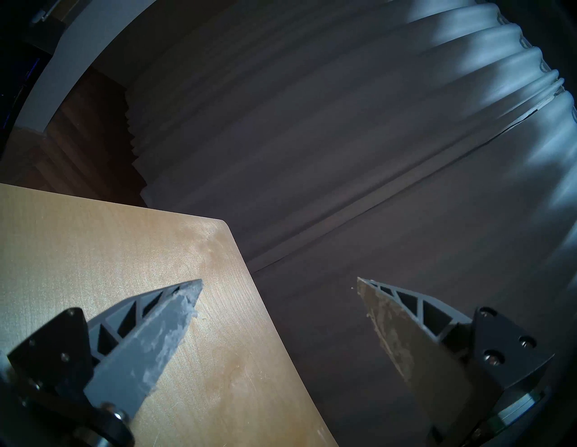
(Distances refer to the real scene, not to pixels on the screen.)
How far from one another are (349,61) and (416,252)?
0.98 metres

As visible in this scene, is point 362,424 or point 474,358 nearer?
point 474,358

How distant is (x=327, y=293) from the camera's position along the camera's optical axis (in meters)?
0.95

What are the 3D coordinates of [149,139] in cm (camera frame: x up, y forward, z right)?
(53.0, 131.0, -86.6)

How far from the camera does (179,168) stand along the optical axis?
121.7 centimetres

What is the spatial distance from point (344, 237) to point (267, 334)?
2.082 feet

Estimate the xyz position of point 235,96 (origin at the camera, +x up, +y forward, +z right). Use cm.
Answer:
(70.2, 116.3, -27.7)

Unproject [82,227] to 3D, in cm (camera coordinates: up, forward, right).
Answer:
(-0.6, 19.5, -20.8)

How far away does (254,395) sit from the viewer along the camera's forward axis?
0.29m

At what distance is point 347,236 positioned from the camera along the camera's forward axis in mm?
951

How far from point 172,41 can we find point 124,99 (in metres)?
0.58

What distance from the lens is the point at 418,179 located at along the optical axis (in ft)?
2.91

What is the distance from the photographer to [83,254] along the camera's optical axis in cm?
18.4

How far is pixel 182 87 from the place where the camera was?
1.29 metres

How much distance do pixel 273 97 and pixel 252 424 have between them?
1.25 meters

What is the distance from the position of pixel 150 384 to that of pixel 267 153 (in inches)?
42.84

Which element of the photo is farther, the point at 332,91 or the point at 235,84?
the point at 235,84

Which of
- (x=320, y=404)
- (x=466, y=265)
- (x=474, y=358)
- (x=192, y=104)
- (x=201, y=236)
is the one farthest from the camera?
(x=192, y=104)

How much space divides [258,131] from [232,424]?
44.48 inches

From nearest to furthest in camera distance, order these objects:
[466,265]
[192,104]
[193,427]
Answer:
[193,427], [466,265], [192,104]

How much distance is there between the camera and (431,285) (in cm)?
83.9

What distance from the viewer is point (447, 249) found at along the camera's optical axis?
0.84 meters

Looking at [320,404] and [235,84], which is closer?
[320,404]
